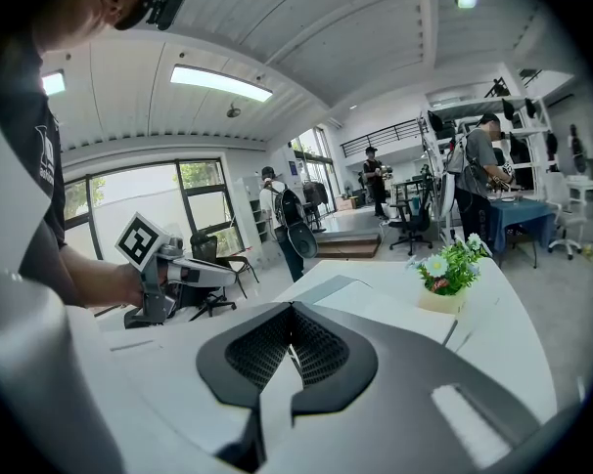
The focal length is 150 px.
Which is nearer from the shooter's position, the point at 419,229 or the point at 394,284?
the point at 394,284

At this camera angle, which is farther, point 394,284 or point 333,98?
point 333,98

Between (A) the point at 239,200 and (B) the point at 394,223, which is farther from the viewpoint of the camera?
(A) the point at 239,200

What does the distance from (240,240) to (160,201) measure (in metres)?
1.825

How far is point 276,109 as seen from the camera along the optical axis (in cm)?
220.0

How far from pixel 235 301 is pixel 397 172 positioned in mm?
9095

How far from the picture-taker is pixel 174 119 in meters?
1.497

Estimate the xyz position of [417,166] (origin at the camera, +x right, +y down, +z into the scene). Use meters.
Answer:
(6.817, -3.903, 6.455)

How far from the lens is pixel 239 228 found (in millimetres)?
3186

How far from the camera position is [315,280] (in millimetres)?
581

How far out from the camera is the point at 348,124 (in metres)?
5.507

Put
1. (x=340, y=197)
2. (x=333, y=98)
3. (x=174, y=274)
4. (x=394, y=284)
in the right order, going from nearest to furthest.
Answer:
(x=174, y=274) → (x=394, y=284) → (x=333, y=98) → (x=340, y=197)

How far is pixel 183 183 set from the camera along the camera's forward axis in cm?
234.8

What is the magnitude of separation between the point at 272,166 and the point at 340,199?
3028mm

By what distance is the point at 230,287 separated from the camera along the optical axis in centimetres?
238.2

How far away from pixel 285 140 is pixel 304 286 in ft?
11.846

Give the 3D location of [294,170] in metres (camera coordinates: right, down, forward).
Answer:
(-0.072, -2.025, 4.245)

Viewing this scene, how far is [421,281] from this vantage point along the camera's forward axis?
0.363 meters

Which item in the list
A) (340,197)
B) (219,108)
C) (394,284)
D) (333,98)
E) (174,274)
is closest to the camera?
(174,274)

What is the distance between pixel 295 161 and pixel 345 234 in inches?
112.39

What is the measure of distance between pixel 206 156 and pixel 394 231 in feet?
13.224

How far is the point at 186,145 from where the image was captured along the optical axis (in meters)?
2.035

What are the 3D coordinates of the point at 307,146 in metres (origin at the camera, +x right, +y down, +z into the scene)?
(0.400, -3.184, 4.656)
